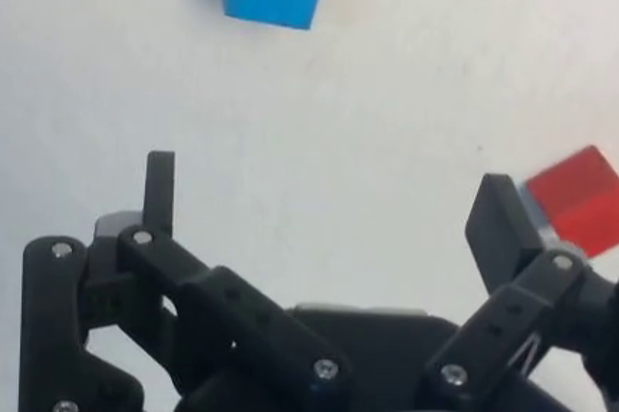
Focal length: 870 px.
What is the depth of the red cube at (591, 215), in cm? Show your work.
Real size ≈ 6.8 cm
Opposite edges: (561, 161), (609, 247)
Size in the image = √((609 - 561)² + (247 - 161)²) = 98 px
Depth = focal length × real size / size in the image = 870 × 6.8 / 98 = 60.4 cm
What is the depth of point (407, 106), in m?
0.57
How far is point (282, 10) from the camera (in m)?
0.48
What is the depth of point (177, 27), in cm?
53.6
